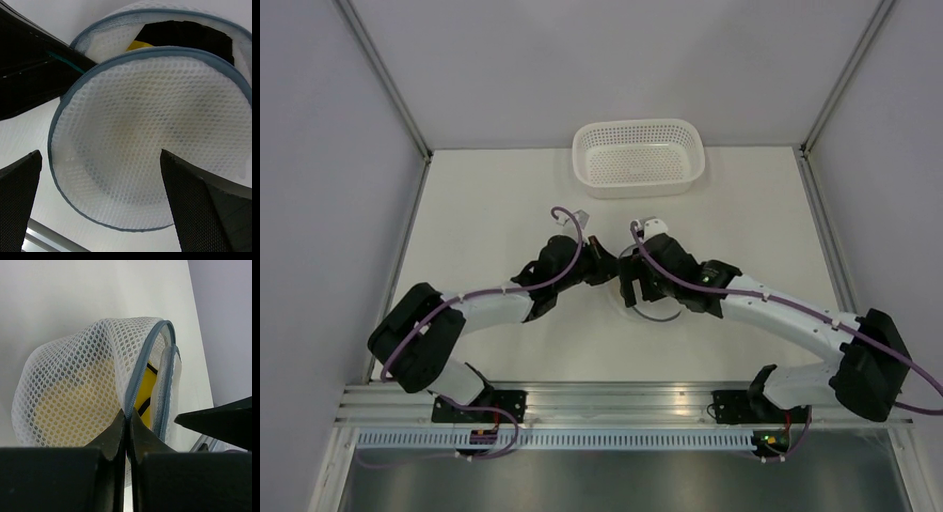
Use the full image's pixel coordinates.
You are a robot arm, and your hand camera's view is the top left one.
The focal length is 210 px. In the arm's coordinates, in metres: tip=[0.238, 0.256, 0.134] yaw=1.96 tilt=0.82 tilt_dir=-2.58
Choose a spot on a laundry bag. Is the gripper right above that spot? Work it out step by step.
Laundry bag: pixel (156, 142)
Going straight down, the gripper lands at: (99, 155)
Offset right in the picture ~ 0.041 m
Offset up in the picture ~ 0.009 m
Picture right, in the arm's axes = (cos(yaw), sin(yaw)) = (cos(1.96), sin(1.96)) = (-0.379, 0.925)
Picture up, in the arm's axes = (-sin(yaw), cos(yaw)) = (-0.925, -0.379)
Move = offset right * picture right + offset up * picture up = 0.041 * (-0.379, 0.925) + 0.009 * (-0.925, -0.379) = (-0.024, 0.035) m
Target = tip + move = (0.238, 0.256) + (-0.024, 0.035) = (0.214, 0.291) m
Length of the move = sqrt((-0.024)**2 + 0.035**2) = 0.042 m
Lined up (within 0.02 m)? 0.042 >= 0.02, so no
